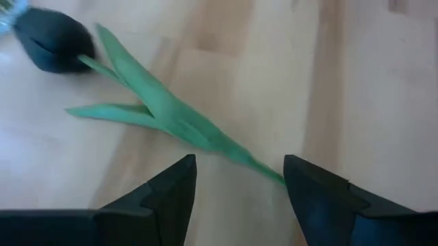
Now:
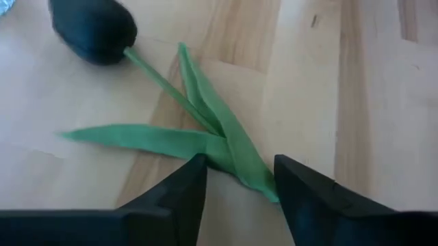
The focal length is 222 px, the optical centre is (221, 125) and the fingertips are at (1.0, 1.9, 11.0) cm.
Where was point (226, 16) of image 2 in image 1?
[204, 8]
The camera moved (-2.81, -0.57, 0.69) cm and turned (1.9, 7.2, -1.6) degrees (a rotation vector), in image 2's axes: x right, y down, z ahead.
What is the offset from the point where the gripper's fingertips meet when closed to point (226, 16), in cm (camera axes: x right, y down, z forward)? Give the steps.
Same point in image 1: (204, 8)
Lens distortion: small
With the camera's turn undone = (204, 8) rotated by (-1.9, -7.2, 1.6) degrees = (179, 15)
Shift in x = 179 − 226 = -47 px
Pixels from centre = 179 − 221 = -42 px
Depth = (focal length × move right − pixels from centre × move ahead) ÷ shift = (222 × (-2.81) − (-42) × 0.69) ÷ (-47) = (-623.82 − (-28.98)) ÷ (-47) = -594.84 ÷ (-47) = 12.7 cm
Right of the camera = (x − centre x) × depth ÷ focal length = (226 − 221) × 12.7 ÷ 222 = 0.3 cm
Down from the camera = (y − centre y) × depth ÷ focal length = (16 − 125) × 12.7 ÷ 222 = -6.2 cm
Offset = (right, down, depth) − fingertips = (0.3, -6.2, 12.7) − (1.0, 1.9, 11.0) = (-0.7, -8.1, 1.7) cm
Is that point where the fingertips would close? no
